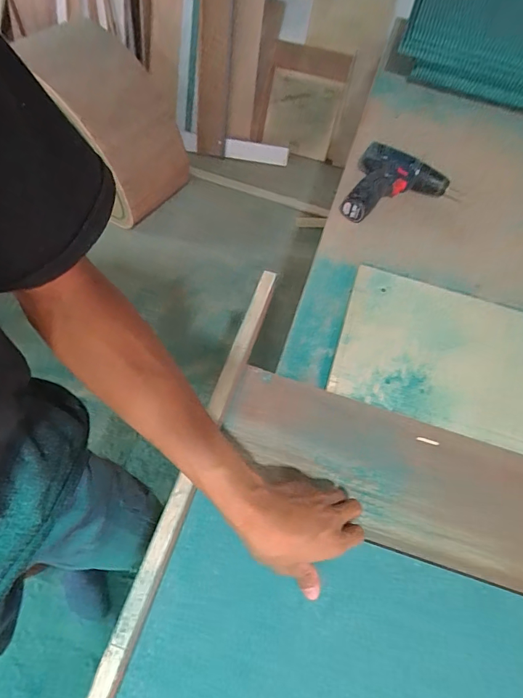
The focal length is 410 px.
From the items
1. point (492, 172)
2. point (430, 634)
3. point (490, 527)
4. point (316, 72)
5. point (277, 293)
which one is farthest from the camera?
point (316, 72)

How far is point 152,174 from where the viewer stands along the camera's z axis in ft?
5.344

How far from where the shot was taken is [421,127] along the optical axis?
0.896 m

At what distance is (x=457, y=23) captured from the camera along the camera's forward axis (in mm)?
798

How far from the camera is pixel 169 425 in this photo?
341 mm

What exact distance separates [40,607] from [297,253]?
4.842ft

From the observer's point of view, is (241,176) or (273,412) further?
(241,176)

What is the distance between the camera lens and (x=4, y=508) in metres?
0.412

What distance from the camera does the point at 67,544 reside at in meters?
0.532

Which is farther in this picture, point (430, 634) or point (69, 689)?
point (69, 689)

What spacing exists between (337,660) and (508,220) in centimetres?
72.5

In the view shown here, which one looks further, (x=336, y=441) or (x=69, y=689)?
(x=69, y=689)

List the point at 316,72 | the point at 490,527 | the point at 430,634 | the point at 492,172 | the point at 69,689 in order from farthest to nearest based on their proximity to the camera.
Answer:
1. the point at 316,72
2. the point at 69,689
3. the point at 492,172
4. the point at 490,527
5. the point at 430,634

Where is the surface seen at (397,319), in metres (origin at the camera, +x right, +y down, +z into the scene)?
(0.204, -0.045, 0.615)

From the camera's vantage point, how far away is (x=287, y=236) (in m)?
1.803

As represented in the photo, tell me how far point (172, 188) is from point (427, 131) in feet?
3.492

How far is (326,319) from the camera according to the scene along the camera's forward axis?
24.32 inches

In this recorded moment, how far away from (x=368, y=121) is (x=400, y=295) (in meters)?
0.538

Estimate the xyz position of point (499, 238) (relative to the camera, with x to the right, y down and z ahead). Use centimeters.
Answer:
(41.1, -19.1, 70.8)

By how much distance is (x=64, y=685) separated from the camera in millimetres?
989

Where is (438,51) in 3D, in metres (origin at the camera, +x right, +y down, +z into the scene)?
(0.355, -0.594, 0.825)

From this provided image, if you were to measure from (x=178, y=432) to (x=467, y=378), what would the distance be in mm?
426

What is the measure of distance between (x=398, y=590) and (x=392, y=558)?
0.097 ft
